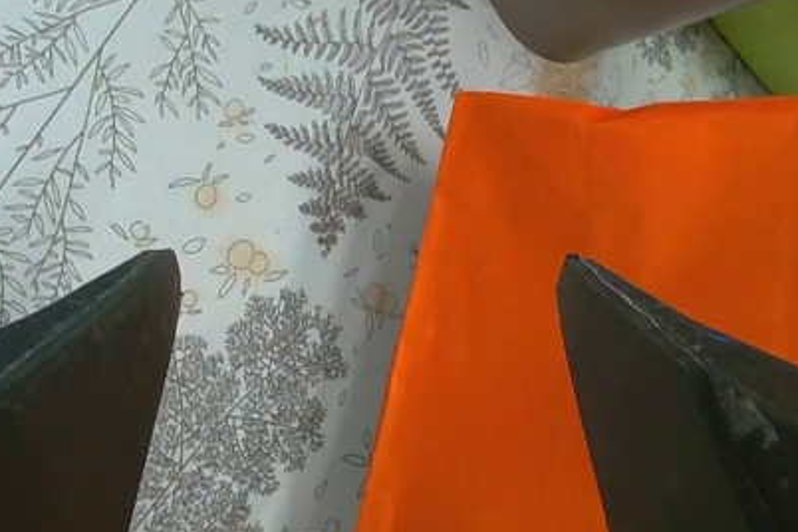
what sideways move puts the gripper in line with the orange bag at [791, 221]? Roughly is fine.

12 cm to the right

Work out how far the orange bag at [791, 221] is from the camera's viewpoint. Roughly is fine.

~22 cm

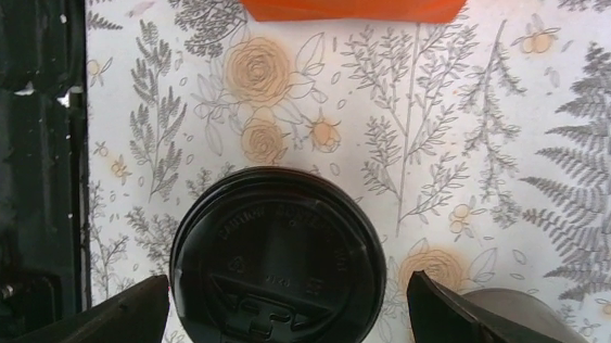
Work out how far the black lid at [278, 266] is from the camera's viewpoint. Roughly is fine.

~15 cm

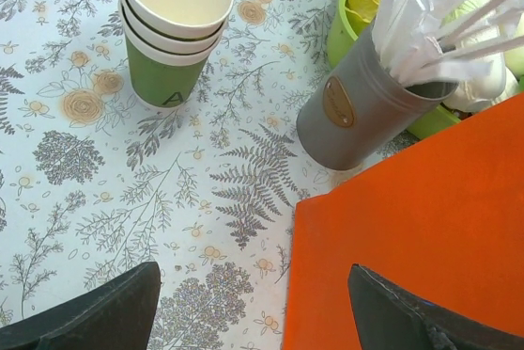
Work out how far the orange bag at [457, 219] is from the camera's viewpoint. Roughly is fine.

~22 cm

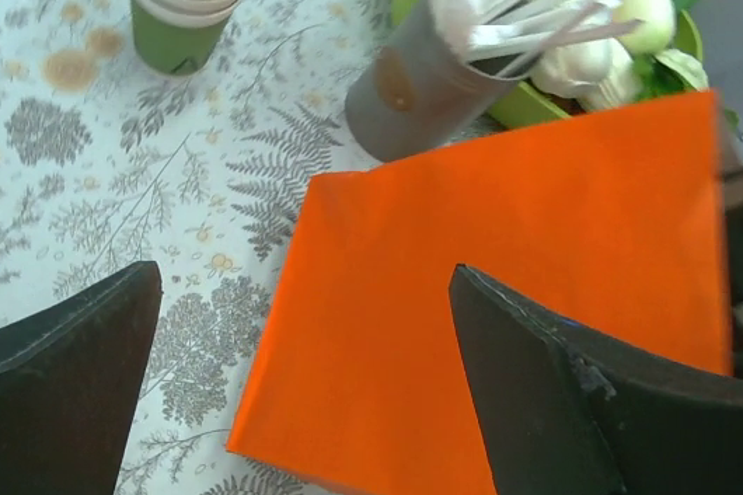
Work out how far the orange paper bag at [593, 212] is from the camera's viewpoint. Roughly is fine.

~26 cm

